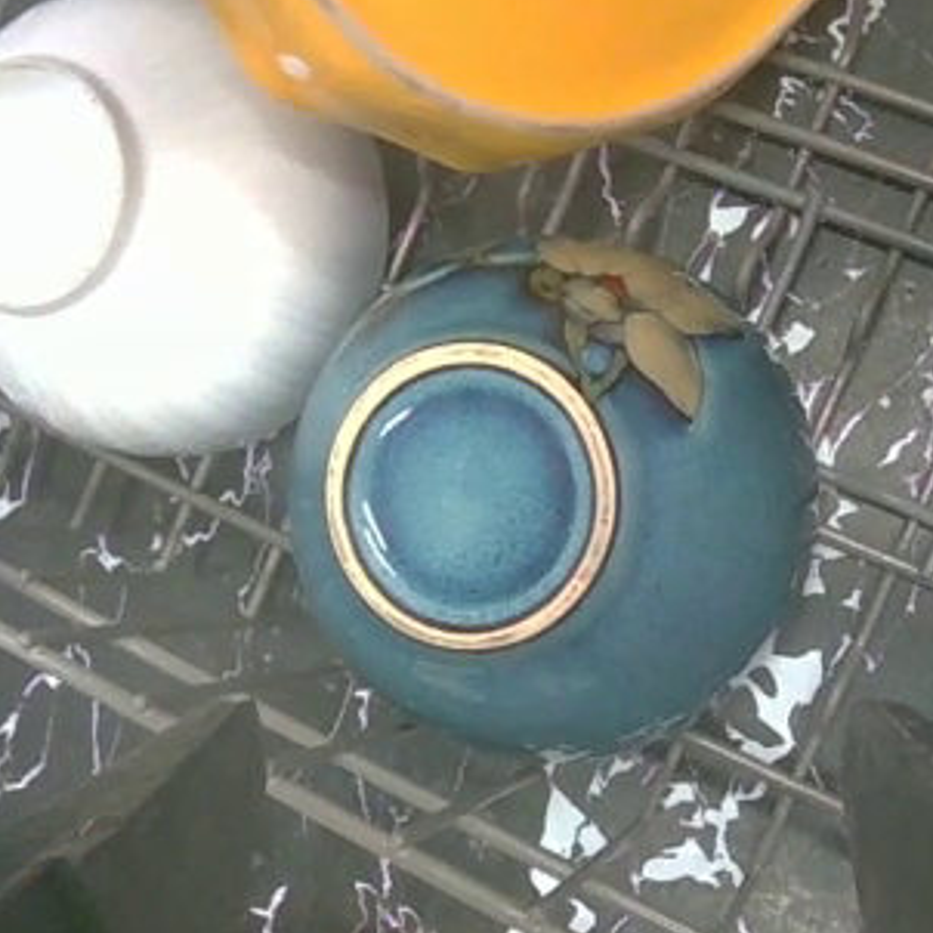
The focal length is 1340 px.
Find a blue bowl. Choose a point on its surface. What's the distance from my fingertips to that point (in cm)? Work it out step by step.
Where the fingertips would meet: pixel (551, 729), depth: about 14.9 cm
Blue bowl: pixel (551, 536), depth: about 25.5 cm
Ahead = object depth - fingertip depth = 25.5 - 14.9 = 10.6 cm
Right of the fingertips: about -0.1 cm
Down from the fingertips: about -2.3 cm
Total distance = sqrt(ahead^2 + right^2 + down^2) = sqrt(10.6^2 + (-0.1)^2 + (-2.3)^2) = 10.8 cm
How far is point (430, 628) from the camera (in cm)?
26.2
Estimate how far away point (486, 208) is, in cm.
34.2
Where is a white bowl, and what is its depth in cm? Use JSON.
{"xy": [152, 217], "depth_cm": 28.7}
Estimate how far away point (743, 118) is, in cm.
31.9
